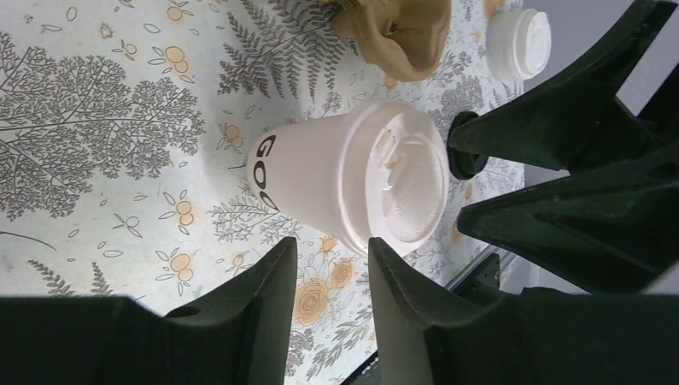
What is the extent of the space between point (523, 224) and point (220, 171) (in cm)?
19.1

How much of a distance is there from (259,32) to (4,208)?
18.3 centimetres

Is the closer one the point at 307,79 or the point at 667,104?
the point at 667,104

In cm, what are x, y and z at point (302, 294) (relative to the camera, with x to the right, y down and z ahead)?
(-3.2, 9.0, 32.2)

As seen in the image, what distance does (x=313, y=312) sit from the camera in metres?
0.334

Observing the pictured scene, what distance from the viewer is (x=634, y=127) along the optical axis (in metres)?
0.187

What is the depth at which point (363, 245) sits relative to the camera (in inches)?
7.32

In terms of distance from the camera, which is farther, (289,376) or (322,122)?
(289,376)

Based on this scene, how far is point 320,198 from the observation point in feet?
0.616

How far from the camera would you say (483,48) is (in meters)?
0.490

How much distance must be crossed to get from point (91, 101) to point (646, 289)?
0.930 ft

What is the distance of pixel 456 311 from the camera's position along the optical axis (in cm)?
7.2

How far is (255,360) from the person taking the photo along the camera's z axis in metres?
0.076

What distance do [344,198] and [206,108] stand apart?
12.7 cm

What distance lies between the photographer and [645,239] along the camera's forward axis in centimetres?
15.3

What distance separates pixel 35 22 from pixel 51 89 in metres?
0.032

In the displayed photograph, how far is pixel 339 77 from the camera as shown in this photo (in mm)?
321

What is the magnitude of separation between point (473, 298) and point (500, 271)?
131 millimetres

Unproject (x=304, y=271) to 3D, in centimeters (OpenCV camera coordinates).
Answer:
(-3.0, 6.9, 32.0)

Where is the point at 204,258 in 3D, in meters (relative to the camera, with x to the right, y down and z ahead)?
(-0.094, 0.046, 0.255)

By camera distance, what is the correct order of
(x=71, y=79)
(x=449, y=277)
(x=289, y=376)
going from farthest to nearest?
(x=449, y=277), (x=289, y=376), (x=71, y=79)

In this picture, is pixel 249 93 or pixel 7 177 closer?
pixel 7 177

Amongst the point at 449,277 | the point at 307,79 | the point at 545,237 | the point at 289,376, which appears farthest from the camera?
the point at 449,277
